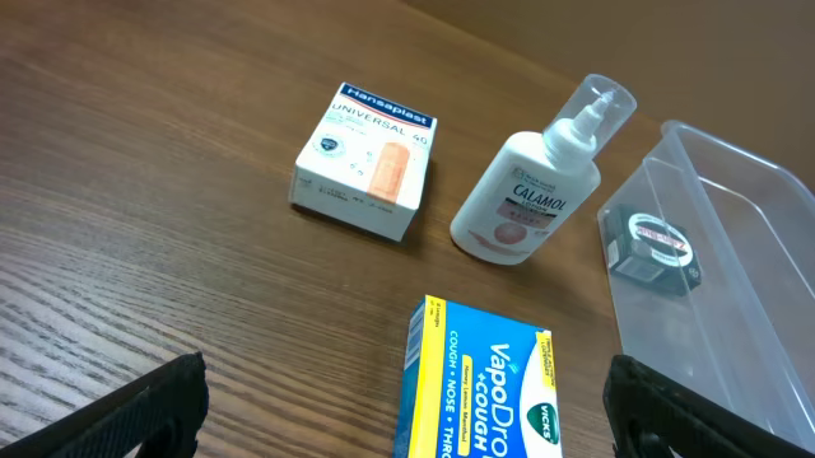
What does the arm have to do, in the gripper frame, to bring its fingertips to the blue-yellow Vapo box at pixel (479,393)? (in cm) right 3.6, then down 8.9, then forward 7.6
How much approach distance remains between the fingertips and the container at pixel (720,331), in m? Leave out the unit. 0.103
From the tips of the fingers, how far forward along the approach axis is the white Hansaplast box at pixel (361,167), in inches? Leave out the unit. 7.2
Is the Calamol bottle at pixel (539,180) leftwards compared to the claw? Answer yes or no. No.
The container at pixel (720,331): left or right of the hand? right
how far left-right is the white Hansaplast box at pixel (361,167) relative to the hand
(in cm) left 3.0
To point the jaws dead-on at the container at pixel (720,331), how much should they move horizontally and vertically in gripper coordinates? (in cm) right 16.8, then down 7.3
